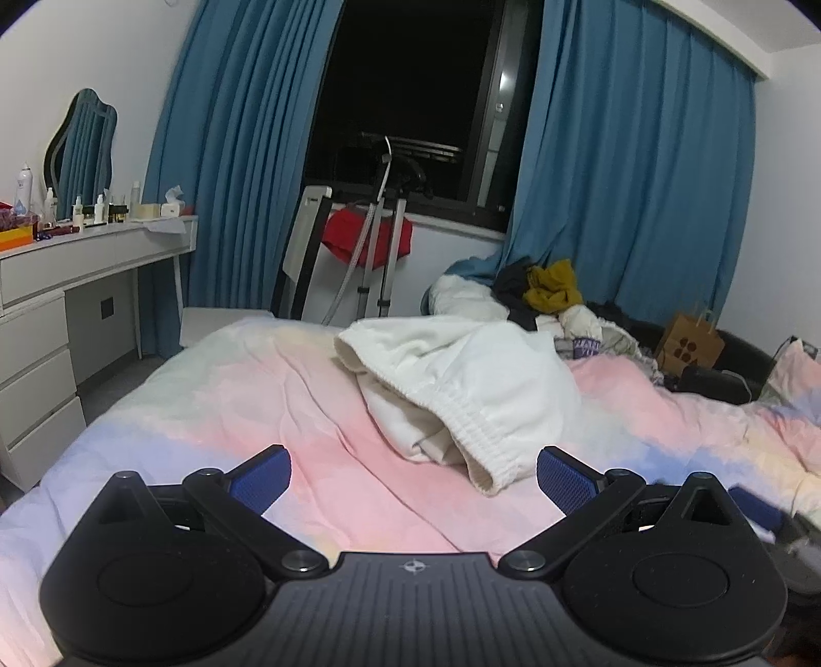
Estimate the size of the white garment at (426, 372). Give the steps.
Actual span ≈ 37.1 cm
Endpoints: (340, 333), (561, 433)
Span in pixels = sqrt((561 - 340)^2 + (433 - 333)^2) = 243 px
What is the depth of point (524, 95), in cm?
158.2
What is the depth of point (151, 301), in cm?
180.1
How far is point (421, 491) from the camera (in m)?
0.424
